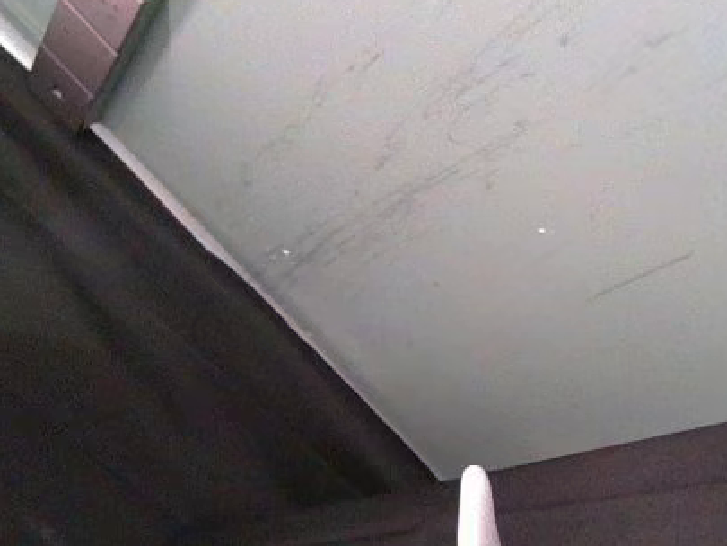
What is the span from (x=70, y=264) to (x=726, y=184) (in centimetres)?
77.9

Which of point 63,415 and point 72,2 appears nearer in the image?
point 72,2

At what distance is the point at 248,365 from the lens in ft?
3.280

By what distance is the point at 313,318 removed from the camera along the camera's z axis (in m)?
1.004

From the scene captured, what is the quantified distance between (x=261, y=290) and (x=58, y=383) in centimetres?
30.0

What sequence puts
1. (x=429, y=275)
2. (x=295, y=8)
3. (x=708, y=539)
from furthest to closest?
(x=429, y=275) > (x=295, y=8) > (x=708, y=539)

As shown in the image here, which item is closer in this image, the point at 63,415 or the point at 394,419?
the point at 63,415

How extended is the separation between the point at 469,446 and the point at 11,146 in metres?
0.745

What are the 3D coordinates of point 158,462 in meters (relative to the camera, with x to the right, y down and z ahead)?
(-0.286, 0.266, 0.968)

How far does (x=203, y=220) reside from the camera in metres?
0.989

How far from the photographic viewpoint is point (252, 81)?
0.802 m

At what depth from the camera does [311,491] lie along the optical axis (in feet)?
3.391

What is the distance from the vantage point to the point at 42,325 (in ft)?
3.031

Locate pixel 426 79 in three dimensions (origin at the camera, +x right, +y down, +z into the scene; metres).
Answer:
(0.061, -0.186, 0.699)

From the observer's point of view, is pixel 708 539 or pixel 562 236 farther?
pixel 562 236

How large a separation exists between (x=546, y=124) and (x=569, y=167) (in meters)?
0.048

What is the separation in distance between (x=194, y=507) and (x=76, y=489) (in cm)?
16.3

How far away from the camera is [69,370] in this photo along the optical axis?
36.71 inches

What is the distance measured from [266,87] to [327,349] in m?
0.395

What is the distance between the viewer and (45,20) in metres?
0.894

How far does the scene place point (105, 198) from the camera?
3.127 ft

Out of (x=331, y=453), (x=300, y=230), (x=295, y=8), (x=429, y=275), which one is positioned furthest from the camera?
(x=331, y=453)

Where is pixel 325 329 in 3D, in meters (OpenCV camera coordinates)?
(-0.054, 0.082, 1.004)
